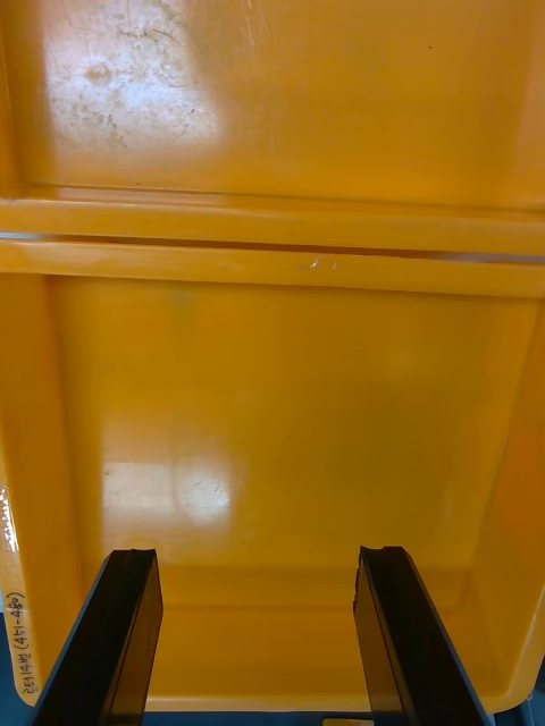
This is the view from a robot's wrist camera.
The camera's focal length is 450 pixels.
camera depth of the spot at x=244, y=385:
28.7 cm.
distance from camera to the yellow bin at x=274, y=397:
29.0 cm.
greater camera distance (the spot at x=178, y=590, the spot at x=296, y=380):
The spot at x=178, y=590.
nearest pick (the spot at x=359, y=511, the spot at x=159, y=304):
The spot at x=159, y=304.
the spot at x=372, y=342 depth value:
28.0 cm.
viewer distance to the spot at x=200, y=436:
29.8 cm.
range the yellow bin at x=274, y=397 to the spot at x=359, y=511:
11.1 cm.
